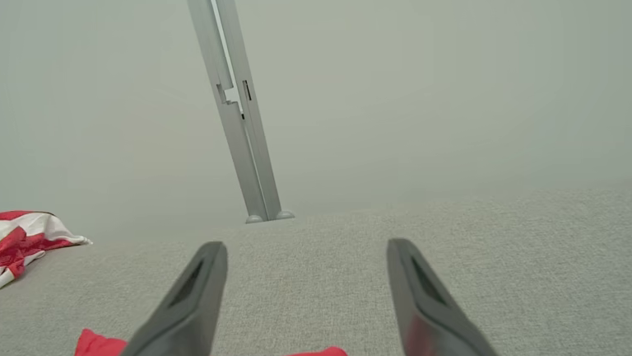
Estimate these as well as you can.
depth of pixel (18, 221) 53.2 cm
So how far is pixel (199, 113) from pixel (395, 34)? 36.9 cm
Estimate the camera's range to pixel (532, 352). 24.5 cm
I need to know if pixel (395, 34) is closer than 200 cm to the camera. Yes
